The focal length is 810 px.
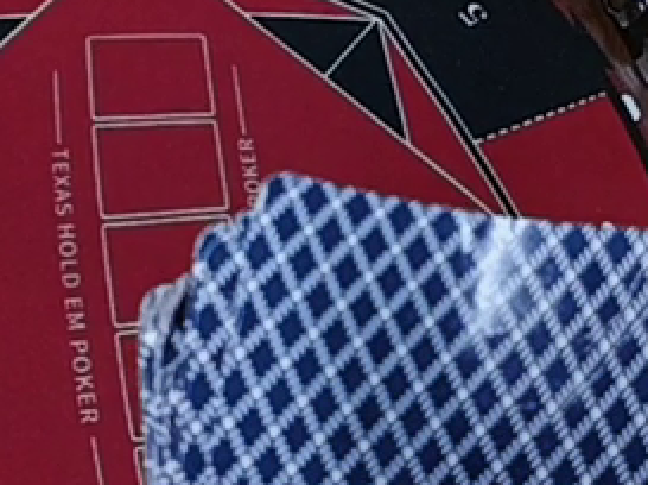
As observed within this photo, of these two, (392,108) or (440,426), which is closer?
(440,426)

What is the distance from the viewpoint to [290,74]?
31.1 centimetres

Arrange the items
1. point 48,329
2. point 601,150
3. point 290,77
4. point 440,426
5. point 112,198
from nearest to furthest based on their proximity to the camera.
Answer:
point 440,426 → point 48,329 → point 112,198 → point 290,77 → point 601,150

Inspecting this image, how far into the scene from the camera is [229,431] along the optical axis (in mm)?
67

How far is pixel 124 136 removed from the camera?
27.9 cm

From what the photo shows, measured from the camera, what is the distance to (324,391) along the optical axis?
0.219 feet

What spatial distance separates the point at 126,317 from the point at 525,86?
20.3cm

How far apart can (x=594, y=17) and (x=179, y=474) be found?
15.02 inches

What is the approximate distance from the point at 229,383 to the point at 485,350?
0.072 ft

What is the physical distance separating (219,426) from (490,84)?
0.30 meters

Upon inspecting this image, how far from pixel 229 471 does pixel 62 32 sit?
255mm

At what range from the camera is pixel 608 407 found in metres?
0.06

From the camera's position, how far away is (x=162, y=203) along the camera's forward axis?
27.5 centimetres

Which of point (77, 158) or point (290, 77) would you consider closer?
point (77, 158)

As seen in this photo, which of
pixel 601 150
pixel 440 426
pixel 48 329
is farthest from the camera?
pixel 601 150

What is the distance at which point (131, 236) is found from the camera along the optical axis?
26.8cm

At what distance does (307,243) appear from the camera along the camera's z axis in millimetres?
70

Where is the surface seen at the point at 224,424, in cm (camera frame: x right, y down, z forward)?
(-0.9, 1.5, 6.7)

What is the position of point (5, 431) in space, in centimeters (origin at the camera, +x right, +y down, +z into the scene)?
(-10.0, 5.6, 23.2)

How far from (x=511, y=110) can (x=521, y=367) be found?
294 mm

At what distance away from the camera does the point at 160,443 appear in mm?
70

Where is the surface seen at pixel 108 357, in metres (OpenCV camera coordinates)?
(-0.070, 0.036, 0.251)

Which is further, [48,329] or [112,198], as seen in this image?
[112,198]
